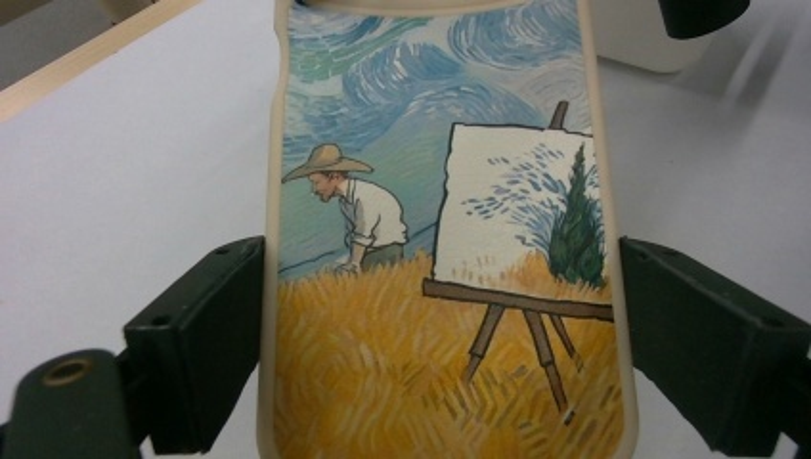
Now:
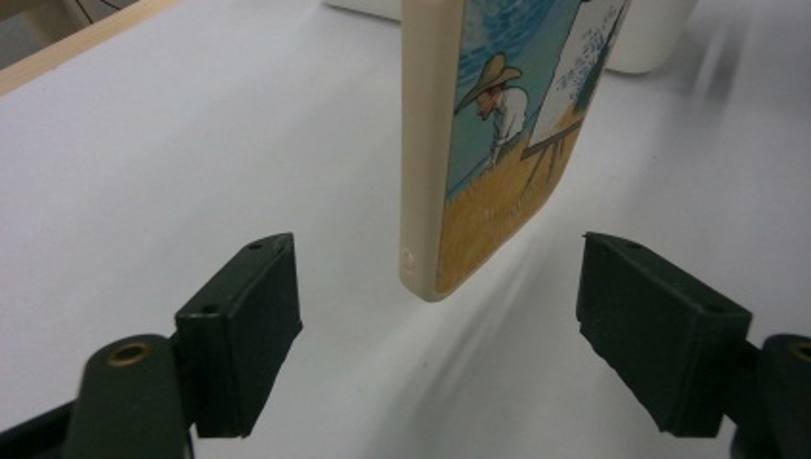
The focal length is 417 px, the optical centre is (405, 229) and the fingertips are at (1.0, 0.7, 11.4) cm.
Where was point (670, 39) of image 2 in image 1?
[701, 39]
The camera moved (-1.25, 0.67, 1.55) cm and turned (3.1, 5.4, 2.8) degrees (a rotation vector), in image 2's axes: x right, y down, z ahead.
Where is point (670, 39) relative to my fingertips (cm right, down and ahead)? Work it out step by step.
Same point in image 1: (701, 39)
Lens distortion: small
With the camera's turn undone = (701, 39) rotated by (-3.1, -5.4, -2.8) degrees = (632, 63)
Shift in x = 632 − 670 = -38 px
Pixels from centre = 632 − 405 = 227 px
Depth = (focal length × move right − pixels from centre × move ahead) / shift = (417 × (-1.25) − 227 × 1.55) / (-38) = (-521.25 − 351.85) / (-38) = -873.1 / (-38) = 23.0 cm
Right of the camera ≈ 14.8 cm
Down from the camera ≈ -10.7 cm
From the fingertips = (right, down, depth) − fingertips = (14.8, -10.7, 23.0) − (1.0, 0.7, 11.4) = (13.8, -11.4, 11.6) cm
Between the fingers? no
